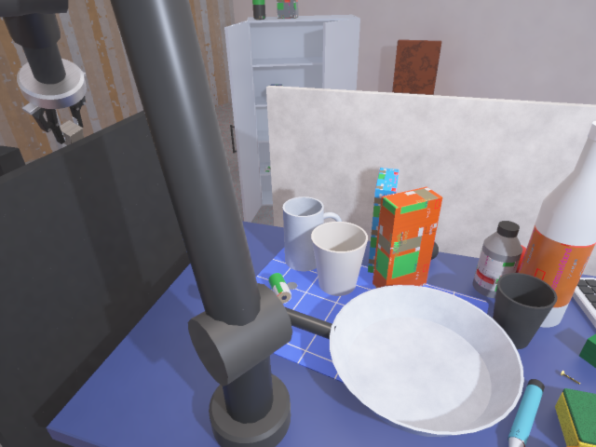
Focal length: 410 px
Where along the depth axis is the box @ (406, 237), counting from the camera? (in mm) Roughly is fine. About 620 millimeters.
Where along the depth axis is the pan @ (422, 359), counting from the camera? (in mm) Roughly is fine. About 559 millimeters.
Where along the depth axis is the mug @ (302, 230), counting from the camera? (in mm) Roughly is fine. About 688 millimeters.
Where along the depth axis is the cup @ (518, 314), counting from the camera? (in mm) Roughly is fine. About 539 millimeters.
